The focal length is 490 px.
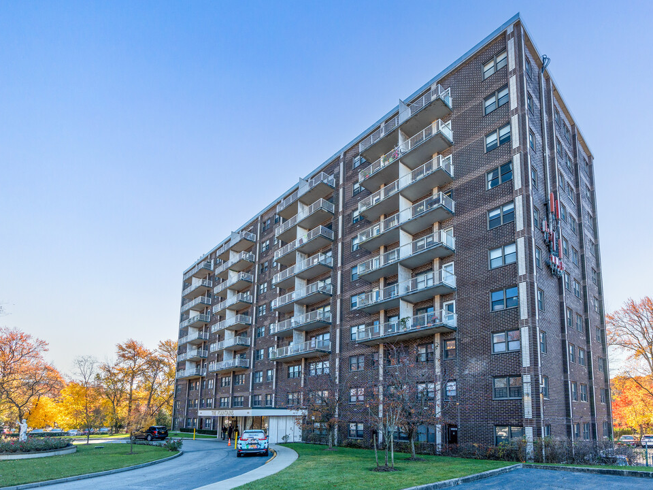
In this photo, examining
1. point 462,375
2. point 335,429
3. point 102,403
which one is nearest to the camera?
point 462,375

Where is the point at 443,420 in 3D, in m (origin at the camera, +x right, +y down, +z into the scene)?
(6.74, 10.10, 28.27)

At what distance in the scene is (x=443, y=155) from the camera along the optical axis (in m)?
34.1

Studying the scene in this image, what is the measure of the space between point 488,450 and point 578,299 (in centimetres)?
1457

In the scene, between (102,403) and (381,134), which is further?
(102,403)

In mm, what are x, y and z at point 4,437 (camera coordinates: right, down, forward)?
(-27939, 16677, 43051)

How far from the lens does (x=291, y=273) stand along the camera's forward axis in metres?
47.0

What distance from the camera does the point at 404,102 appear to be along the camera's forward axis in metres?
38.0

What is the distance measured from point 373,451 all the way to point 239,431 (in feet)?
72.0

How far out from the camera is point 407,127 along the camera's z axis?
3642cm

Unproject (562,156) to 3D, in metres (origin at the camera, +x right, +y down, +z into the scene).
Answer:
(17.47, -6.55, 36.29)

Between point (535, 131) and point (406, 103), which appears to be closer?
point (535, 131)

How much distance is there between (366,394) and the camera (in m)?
28.8

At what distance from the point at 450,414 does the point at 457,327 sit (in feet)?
16.6

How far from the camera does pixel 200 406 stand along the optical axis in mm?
64109

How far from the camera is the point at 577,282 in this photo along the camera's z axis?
114ft

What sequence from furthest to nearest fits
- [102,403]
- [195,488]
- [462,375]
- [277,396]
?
[102,403], [277,396], [462,375], [195,488]

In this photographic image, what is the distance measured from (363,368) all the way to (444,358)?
8304mm

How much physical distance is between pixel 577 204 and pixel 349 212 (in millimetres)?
17900

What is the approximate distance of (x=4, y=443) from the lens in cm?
2907

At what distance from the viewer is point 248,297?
2239 inches

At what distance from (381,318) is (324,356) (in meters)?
8.46

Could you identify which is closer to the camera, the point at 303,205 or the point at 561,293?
the point at 561,293
